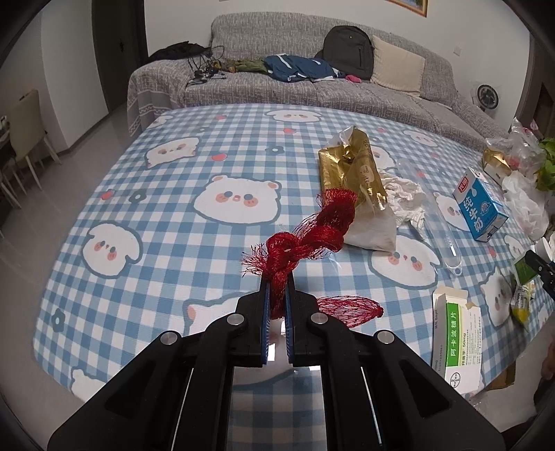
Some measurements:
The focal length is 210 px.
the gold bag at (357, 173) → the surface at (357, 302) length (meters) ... 0.122
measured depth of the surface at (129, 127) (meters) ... 0.811
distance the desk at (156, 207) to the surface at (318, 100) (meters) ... 0.825
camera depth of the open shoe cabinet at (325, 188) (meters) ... open shoe cabinet not visible
